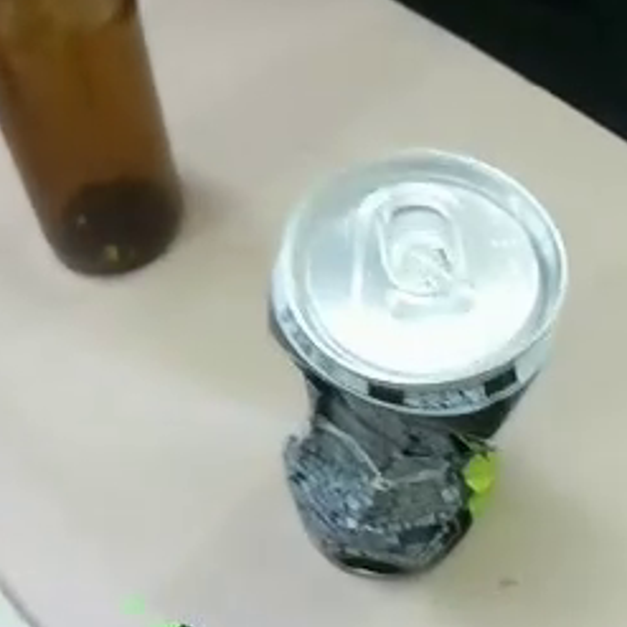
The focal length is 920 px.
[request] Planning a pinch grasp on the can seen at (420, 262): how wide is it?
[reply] approx. 4.9 cm
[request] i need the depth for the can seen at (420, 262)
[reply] approx. 17.4 cm
